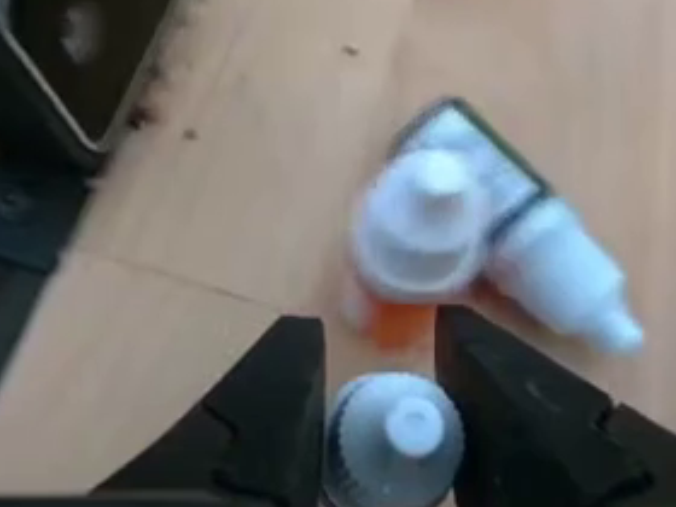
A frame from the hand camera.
Is the white-capped bottle near (392, 440) less than 4 centimeters away from where the picture was taken? True or false?
Answer: False
If I'm looking through this camera, how far away is the point at (616, 288)? Round it.
Answer: 12 centimeters
Okay, the point at (85, 47) versus the point at (220, 459): which one's closer to the camera?
Answer: The point at (220, 459)
Calculate the distance from the white-capped bottle near (392, 440) to the point at (51, 35). Round it.
Answer: 7 centimeters
Kindly provide the distance between the point at (85, 47) and the point at (609, 85). Round it.
Answer: 10 centimeters
Camera distance of the point at (609, 85)? Round it.
Answer: 15 centimeters
Range to the point at (204, 182)? Round it.
Answer: 14 centimeters
